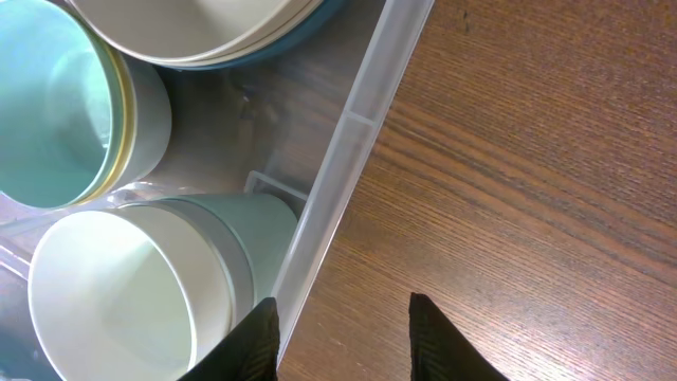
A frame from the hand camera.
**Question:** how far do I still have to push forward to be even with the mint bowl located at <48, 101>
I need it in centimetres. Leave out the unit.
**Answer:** 17.3

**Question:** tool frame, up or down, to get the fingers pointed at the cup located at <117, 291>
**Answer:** down

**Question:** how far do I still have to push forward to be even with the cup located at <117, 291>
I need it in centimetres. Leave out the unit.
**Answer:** 4.0

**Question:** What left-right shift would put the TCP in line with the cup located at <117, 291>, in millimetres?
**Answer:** left 91

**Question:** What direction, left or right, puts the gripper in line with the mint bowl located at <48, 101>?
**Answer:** left

